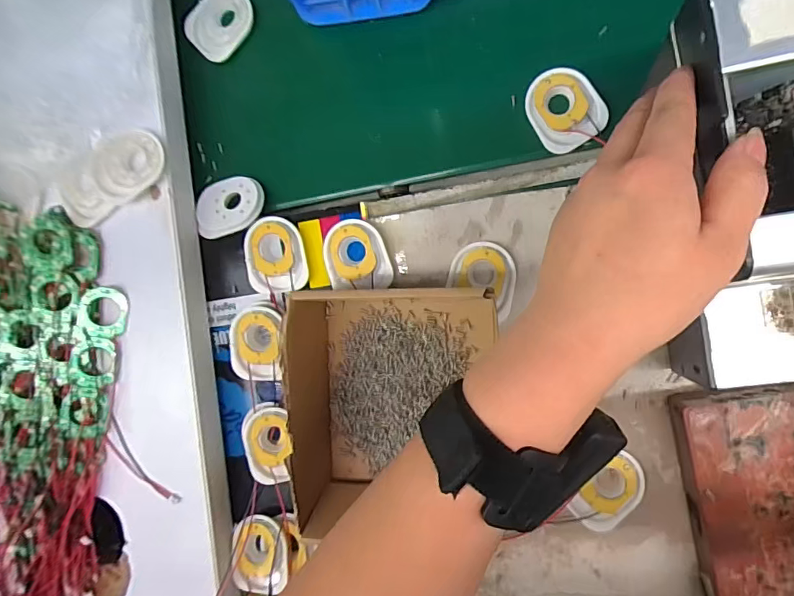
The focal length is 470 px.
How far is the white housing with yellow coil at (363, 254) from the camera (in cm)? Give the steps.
Edges: (324, 261), (391, 261)
Actual size ≈ 5.0 cm
Size in pixels = 391 - 324 = 67 px
Distance from the camera = focal length × actual size / size in pixels = 470 × 5.0 / 67 = 35.1 cm
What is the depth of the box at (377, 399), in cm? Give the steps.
Edges: (320, 291), (320, 539)
Actual size ≈ 17.1 cm
Size in pixels = 539 - 291 = 248 px
Distance from the camera = focal length × actual size / size in pixels = 470 × 17.1 / 248 = 32.4 cm
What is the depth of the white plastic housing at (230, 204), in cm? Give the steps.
Edges: (195, 206), (263, 206)
Actual size ≈ 5.4 cm
Size in pixels = 263 - 195 = 68 px
Distance from the camera = focal length × actual size / size in pixels = 470 × 5.4 / 68 = 37.3 cm
